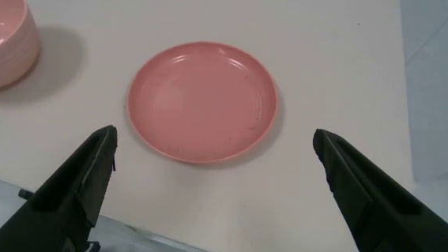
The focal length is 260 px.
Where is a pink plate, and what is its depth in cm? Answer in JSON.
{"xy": [202, 100], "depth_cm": 35.0}
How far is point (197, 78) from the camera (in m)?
0.36
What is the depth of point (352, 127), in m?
0.33
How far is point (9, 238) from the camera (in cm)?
6.7
